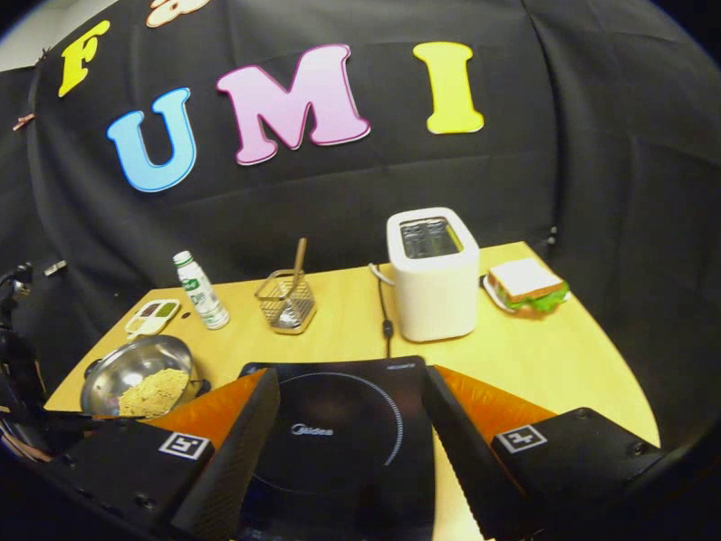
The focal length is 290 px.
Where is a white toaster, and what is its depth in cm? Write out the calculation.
Pixel: (431, 244)
Endpoints: (393, 279), (478, 267)
Apparent span = sqrt((478 - 393)**2 + (279 - 267)**2) = 86 px
True span ~ 11.7 cm
Distance from the camera = focal length * true span / apparent span = 290 * 11.7 / 86 = 39.5 cm
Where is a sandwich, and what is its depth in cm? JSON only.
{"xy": [523, 284], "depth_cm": 41.5}
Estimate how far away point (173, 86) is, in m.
0.618
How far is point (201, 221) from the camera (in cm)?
81.0
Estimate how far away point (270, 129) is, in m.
0.702
